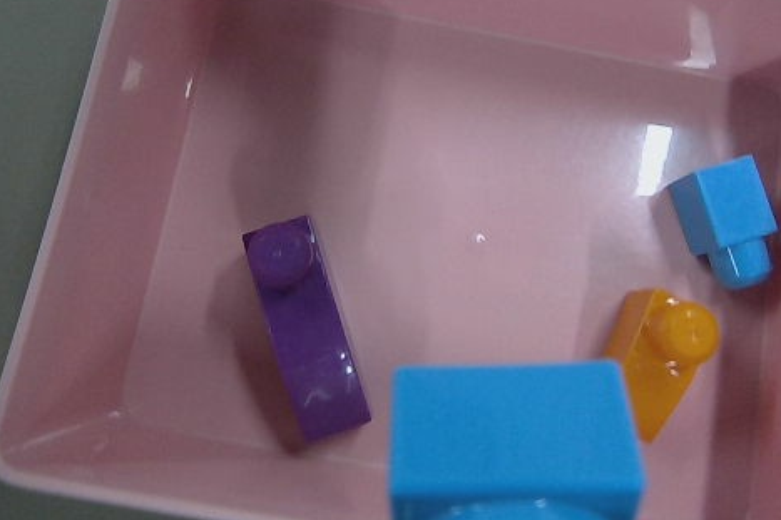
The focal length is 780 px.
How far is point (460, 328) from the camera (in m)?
0.380
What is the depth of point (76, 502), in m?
0.355
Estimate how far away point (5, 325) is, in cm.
36.7
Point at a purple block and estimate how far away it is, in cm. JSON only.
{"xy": [316, 365], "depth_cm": 33.9}
